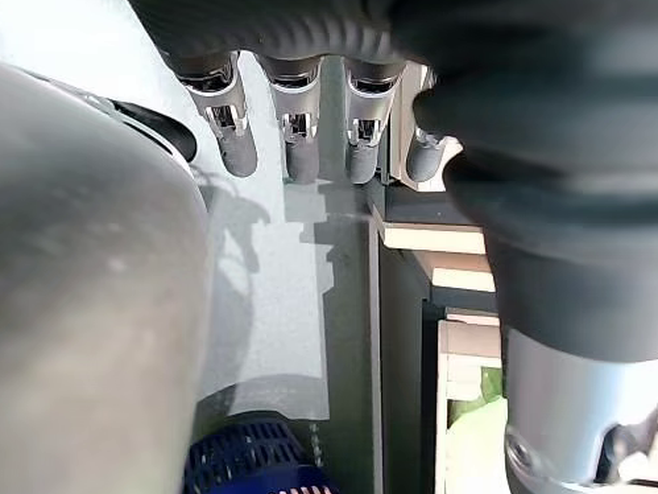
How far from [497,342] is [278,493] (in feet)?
1.187

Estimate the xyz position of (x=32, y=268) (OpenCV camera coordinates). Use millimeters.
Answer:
(-64, 5, 92)

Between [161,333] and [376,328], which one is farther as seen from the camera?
[376,328]

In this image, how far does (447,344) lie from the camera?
0.334m

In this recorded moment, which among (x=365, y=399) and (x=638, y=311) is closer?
(x=638, y=311)

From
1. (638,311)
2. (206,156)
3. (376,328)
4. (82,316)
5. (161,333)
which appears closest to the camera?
(638,311)

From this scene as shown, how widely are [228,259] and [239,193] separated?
0.108 metres

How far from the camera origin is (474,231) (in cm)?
29.8

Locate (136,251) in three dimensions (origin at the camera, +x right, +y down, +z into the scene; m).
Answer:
(-0.060, 0.002, 0.130)

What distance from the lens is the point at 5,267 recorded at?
0.087 meters

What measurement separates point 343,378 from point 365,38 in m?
0.769

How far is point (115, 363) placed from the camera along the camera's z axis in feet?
0.328

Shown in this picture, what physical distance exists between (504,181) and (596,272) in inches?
0.67

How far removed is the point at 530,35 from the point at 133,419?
112mm

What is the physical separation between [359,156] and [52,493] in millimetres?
139

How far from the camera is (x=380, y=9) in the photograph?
0.062 meters

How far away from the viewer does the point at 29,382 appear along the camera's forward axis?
8.0 cm

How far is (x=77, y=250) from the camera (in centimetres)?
10.4

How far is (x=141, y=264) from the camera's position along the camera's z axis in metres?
0.127

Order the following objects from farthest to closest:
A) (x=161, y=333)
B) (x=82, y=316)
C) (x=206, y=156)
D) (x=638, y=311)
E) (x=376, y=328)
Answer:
1. (x=376, y=328)
2. (x=206, y=156)
3. (x=161, y=333)
4. (x=82, y=316)
5. (x=638, y=311)

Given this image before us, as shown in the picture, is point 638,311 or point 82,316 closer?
point 638,311

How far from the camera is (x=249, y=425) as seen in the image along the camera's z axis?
0.675m

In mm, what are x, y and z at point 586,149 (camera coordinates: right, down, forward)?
(29, -11, 47)
